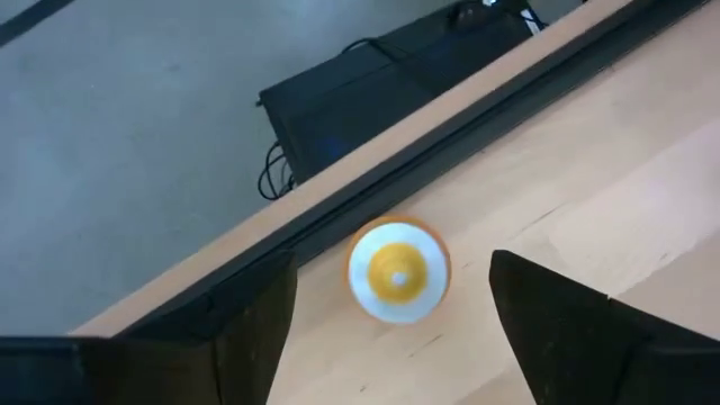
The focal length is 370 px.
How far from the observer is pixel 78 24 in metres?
1.167

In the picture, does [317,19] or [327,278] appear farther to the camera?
[317,19]

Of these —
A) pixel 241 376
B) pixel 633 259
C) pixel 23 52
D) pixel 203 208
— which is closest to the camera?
pixel 241 376

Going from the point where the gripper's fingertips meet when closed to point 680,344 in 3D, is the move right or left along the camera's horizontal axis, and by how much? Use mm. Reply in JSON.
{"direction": "right", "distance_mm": 41}

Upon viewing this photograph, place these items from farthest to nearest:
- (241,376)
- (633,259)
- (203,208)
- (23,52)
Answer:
(23,52) → (203,208) → (633,259) → (241,376)

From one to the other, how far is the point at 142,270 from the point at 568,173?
3.655 feet

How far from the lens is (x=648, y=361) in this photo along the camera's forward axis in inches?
2.25

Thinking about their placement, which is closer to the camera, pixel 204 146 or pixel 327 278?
pixel 327 278

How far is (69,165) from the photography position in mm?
1079

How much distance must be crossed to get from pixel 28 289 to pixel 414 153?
1.333 meters

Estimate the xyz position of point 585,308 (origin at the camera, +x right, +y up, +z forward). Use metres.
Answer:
(0.044, -0.020, 0.071)

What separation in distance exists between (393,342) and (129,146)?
1.152 m

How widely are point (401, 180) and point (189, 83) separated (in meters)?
1.094

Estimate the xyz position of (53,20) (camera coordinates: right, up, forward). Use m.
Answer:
(-1.019, 0.610, 1.188)

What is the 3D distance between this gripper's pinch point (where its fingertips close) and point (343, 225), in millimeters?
84

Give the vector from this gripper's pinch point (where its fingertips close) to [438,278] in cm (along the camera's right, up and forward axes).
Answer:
(1.0, 0.0, -1.3)

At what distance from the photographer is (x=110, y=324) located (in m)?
0.190

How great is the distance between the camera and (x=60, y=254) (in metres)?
1.047

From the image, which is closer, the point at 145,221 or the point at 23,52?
the point at 145,221

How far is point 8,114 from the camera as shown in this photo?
3.734ft

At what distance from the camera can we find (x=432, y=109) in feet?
0.634

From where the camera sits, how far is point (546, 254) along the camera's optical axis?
7.51 inches

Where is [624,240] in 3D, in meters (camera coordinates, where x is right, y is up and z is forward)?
(0.137, -0.018, 0.188)

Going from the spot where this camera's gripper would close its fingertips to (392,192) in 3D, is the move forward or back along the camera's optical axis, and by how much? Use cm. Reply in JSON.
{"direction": "forward", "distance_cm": 8.0}

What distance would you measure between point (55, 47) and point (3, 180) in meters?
0.451

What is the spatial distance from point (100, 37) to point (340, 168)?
1.355 m

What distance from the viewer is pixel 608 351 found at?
65 mm
